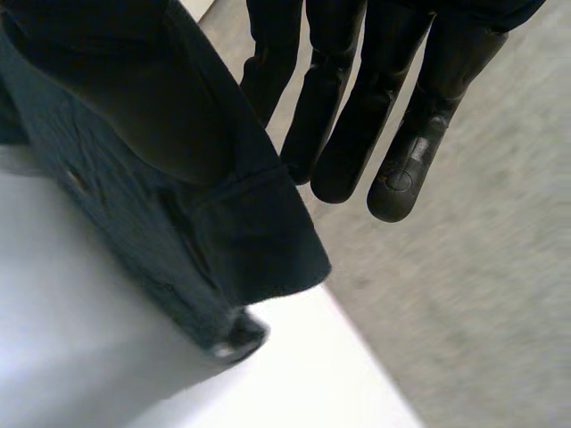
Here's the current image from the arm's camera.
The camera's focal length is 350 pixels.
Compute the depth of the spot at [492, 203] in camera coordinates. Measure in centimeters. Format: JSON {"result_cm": 61.8}
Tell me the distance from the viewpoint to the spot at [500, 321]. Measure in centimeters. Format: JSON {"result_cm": 61.8}
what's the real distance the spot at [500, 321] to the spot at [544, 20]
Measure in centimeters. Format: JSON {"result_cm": 51.3}
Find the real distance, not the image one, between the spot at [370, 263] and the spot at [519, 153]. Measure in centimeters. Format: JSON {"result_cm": 33.3}
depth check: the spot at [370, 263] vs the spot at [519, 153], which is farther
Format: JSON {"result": "spot at [370, 263]"}
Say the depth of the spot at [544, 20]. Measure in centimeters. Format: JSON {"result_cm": 57.1}
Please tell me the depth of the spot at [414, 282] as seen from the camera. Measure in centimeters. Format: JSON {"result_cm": 68.9}
